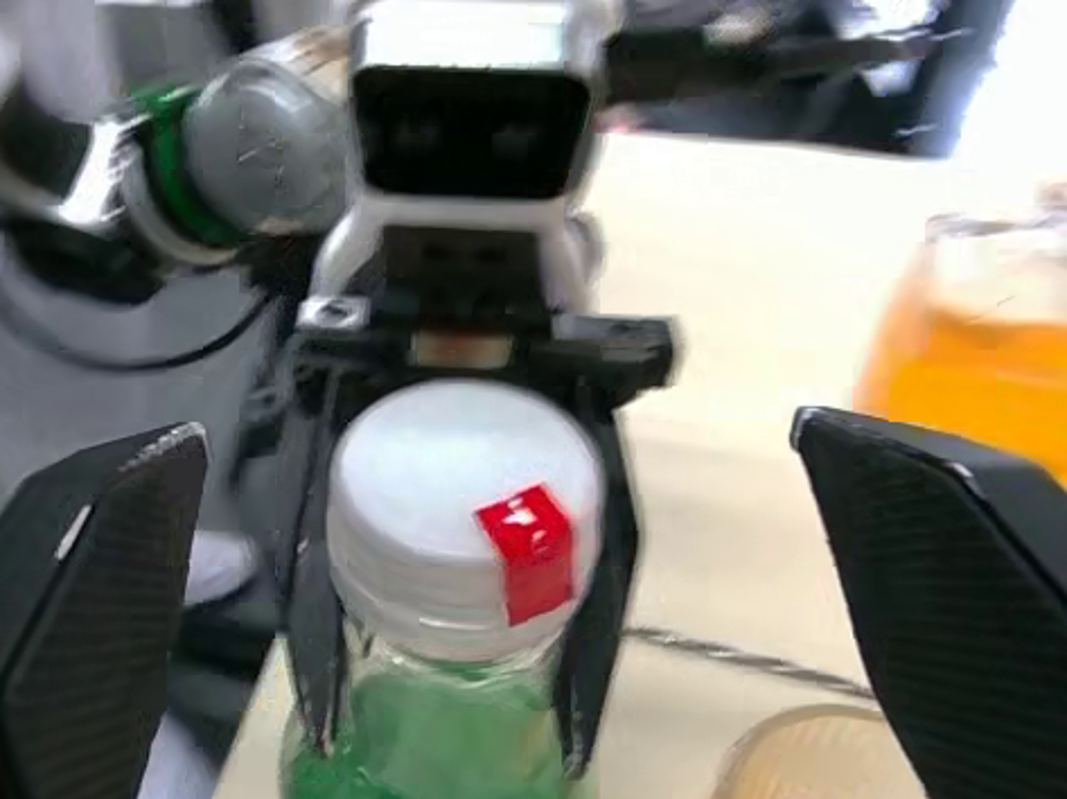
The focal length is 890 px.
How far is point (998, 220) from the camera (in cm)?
34.9
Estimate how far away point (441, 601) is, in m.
0.108
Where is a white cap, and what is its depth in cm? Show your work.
Pixel: (443, 452)
Endpoints: (328, 512), (600, 528)
Size in pixels = sqrt((600 - 328)^2 + (528 - 512)^2) = 272 px
Real size ≈ 3.5 cm
Distance = focal length * real size / size in pixels = 890 * 3.5 / 272 = 11.5 cm
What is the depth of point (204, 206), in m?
0.329
